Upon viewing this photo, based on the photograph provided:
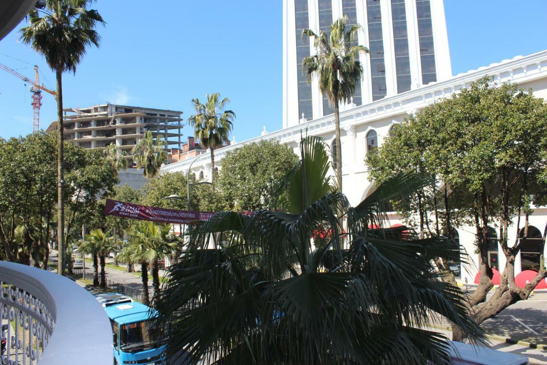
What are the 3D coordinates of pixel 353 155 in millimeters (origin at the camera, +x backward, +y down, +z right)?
(-32219, -2098, 6243)

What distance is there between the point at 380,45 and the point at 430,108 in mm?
46687

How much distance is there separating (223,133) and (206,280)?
1209 inches

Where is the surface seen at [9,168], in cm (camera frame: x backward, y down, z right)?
(-2061, -70, -1317)

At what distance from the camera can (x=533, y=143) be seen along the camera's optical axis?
13.4 meters

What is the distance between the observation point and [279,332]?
15.4ft

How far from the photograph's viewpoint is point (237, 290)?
496cm

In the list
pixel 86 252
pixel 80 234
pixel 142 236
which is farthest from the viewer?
pixel 80 234

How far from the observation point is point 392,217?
30.6 metres

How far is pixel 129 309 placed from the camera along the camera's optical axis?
46.5 feet

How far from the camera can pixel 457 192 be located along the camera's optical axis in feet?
55.7

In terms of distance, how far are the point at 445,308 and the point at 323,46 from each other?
22.0 m

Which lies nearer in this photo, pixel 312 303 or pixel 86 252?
pixel 312 303

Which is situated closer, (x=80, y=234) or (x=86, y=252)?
(x=86, y=252)

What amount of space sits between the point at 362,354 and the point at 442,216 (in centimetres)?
1369

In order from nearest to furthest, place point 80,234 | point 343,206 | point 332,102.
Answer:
point 343,206 < point 332,102 < point 80,234

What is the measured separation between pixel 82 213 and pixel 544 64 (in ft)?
92.8

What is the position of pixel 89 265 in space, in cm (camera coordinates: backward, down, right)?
(-5156, 1039, -2294)

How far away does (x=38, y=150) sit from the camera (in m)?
22.0

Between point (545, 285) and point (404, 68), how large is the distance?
3868 centimetres

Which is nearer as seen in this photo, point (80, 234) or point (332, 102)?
point (332, 102)

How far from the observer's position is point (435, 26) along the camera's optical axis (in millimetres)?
58219

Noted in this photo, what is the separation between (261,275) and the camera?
5.41 m
